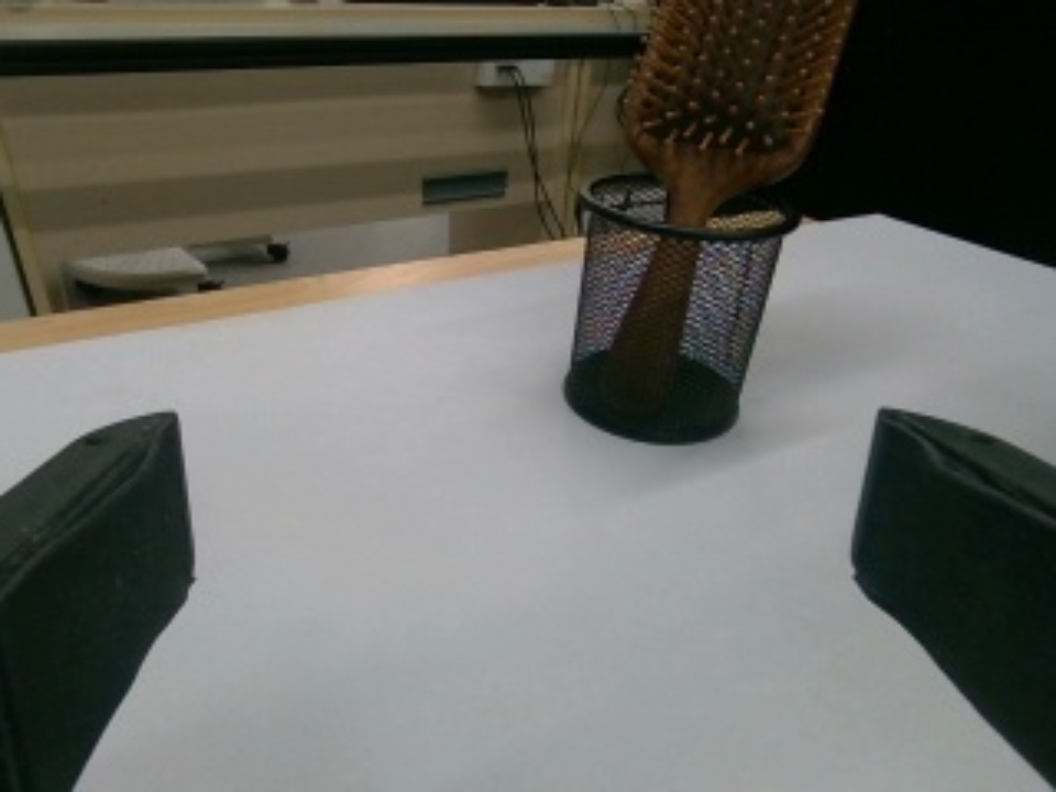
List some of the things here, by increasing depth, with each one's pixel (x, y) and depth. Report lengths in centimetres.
- black mesh pen holder: [668, 321]; 29.2 cm
- brown wooden hairbrush: [724, 100]; 30.0 cm
- white power outlet: [532, 70]; 152.4 cm

